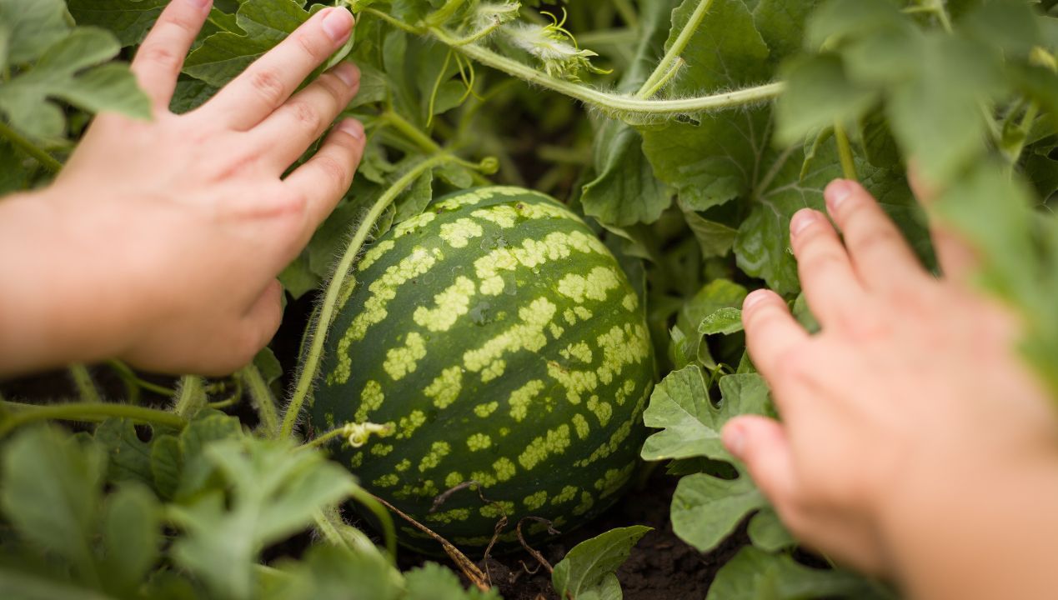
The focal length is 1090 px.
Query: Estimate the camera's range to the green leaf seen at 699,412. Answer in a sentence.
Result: It's roughly 46.8 cm from the lens.
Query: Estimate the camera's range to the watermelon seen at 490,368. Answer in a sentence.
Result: It's roughly 48.4 cm from the lens.
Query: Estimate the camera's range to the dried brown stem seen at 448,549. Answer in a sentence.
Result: It's roughly 49.4 cm from the lens.
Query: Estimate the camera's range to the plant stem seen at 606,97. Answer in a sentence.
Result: It's roughly 51.2 cm from the lens.
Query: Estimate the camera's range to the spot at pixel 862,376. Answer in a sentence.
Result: It's roughly 37.2 cm from the lens.
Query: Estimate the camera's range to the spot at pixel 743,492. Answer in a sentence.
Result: It's roughly 42.5 cm from the lens.
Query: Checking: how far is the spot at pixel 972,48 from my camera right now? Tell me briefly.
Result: Approximately 35.6 cm.
